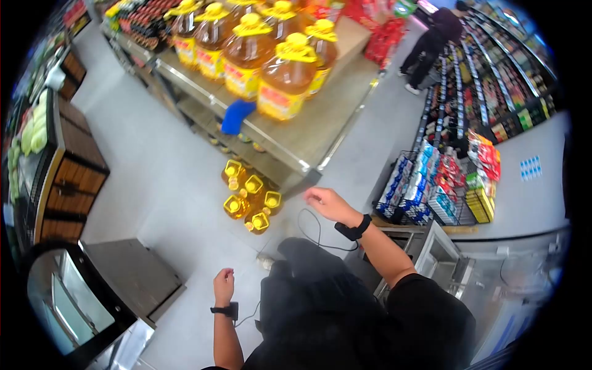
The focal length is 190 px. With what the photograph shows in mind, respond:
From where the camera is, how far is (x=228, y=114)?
2.015ft

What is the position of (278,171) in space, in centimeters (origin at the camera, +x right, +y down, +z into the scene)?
(-6.4, -1.8, 102.1)

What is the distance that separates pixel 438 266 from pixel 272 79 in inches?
62.95

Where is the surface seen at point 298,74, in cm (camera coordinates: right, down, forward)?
(1.9, -26.9, 45.2)

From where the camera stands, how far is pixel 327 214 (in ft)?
1.489

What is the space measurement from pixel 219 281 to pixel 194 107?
38.30 inches

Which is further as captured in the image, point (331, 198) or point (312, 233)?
point (312, 233)

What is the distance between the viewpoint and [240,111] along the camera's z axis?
2.062ft

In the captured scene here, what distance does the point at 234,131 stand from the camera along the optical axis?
0.637m

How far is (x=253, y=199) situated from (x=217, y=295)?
706 millimetres

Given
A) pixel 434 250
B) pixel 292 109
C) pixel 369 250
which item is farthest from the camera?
pixel 434 250

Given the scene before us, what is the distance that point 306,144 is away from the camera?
678 mm

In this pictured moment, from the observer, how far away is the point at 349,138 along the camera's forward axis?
1715 mm

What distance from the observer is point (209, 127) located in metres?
1.031

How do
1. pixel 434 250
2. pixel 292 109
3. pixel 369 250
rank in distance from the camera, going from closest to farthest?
pixel 369 250
pixel 292 109
pixel 434 250

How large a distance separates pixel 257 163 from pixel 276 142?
427 millimetres

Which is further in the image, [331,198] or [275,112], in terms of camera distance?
[275,112]

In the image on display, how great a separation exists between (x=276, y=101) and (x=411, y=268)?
0.607 m

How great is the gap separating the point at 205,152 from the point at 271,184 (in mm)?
562

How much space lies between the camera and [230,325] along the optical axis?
0.415 meters

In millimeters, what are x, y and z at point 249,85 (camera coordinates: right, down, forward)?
(-136, -298, 565)

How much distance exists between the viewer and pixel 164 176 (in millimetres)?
1256
